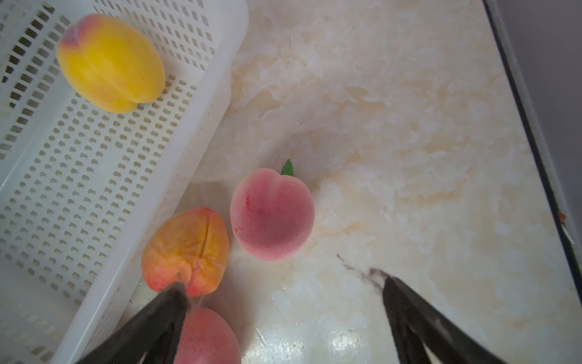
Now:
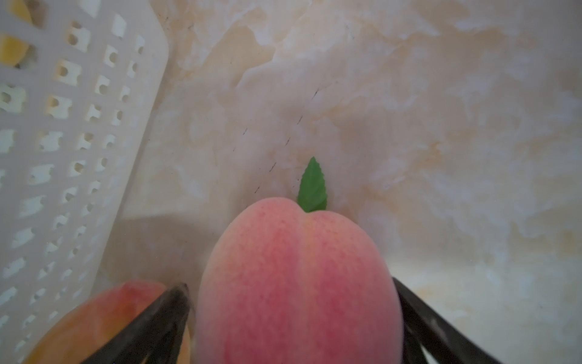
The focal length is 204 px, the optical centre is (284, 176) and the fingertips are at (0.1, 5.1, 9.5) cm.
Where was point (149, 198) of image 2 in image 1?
[208, 172]
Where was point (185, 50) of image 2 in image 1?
[236, 99]
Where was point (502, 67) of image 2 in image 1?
[385, 118]
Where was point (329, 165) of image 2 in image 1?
[306, 158]
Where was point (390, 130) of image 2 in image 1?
[336, 143]
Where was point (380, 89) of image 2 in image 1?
[331, 123]
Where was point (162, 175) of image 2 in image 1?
[217, 160]
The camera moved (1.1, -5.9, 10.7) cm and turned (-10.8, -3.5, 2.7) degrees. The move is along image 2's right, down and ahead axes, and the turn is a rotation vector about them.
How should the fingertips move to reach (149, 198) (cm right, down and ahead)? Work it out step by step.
Match in image 1: (208, 172)
Lens distortion: small
Corrected for the turn = (208, 172) rotated by (10.8, 3.5, -2.7) degrees = (220, 137)
Parallax in x = 220 − 149 = 71 px
Pixels from centre = 220 − 284 = -64 px
Depth = (focal length × move right − pixels from centre × move ahead) ÷ parallax = (204 × 1.1 − (-64) × 10.7) ÷ 71 = (224.4 − (-684.8)) ÷ 71 = 909.2 ÷ 71 = 12.8 cm
Right of the camera = (x − centre x) × depth ÷ focal length = (149 − 284) × 12.8 ÷ 204 = -8.5 cm
Down from the camera = (y − centre y) × depth ÷ focal length = (198 − 176) × 12.8 ÷ 204 = 1.4 cm
Offset = (right, down, depth) − fingertips = (-8.5, 1.4, 12.8) − (0.1, 5.1, 9.5) = (-8.6, -3.7, 3.3) cm
Between the fingers? no
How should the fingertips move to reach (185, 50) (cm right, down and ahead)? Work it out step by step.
Match in image 1: (236, 99)
Lens distortion: small
Corrected for the turn = (236, 99) rotated by (10.8, 3.5, -2.7) degrees = (240, 55)
Parallax in x = 240 − 185 = 55 px
Pixels from centre = 240 − 284 = -44 px
Depth = (focal length × move right − pixels from centre × move ahead) ÷ parallax = (204 × 1.1 − (-44) × 10.7) ÷ 55 = (224.4 − (-470.8)) ÷ 55 = 695.2 ÷ 55 = 12.6 cm
Right of the camera ≈ -6.1 cm
Down from the camera ≈ -7.2 cm
Offset = (right, down, depth) − fingertips = (-6.1, -7.2, 12.6) − (0.1, 5.1, 9.5) = (-6.2, -12.3, 3.1) cm
Between the fingers? no
